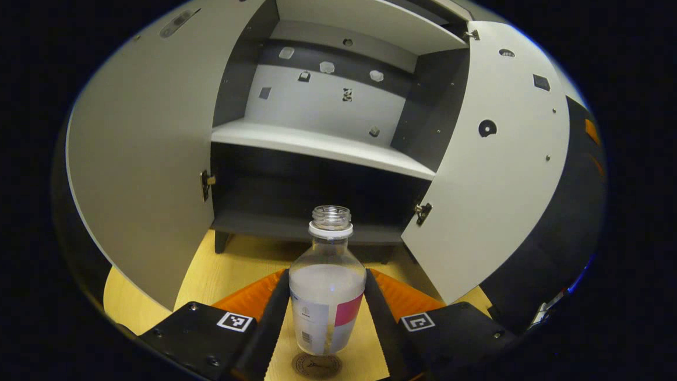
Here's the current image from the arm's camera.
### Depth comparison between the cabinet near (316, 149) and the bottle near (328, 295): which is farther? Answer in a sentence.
Given the cabinet near (316, 149) and the bottle near (328, 295), the farther one from the lens is the cabinet.

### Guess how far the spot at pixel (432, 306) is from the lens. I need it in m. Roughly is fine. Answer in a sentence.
Relative to the camera, the spot at pixel (432, 306) sits at a depth of 0.08 meters.

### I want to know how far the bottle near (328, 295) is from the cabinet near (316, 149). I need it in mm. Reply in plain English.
Straight-line distance, the bottle near (328, 295) to the cabinet near (316, 149): 245 millimeters.

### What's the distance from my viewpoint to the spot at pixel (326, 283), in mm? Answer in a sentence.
From the lens, the spot at pixel (326, 283) is about 105 millimeters away.

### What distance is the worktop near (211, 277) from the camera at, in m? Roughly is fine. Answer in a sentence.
From the lens, the worktop near (211, 277) is about 0.29 meters away.

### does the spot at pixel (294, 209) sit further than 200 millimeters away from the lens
Yep

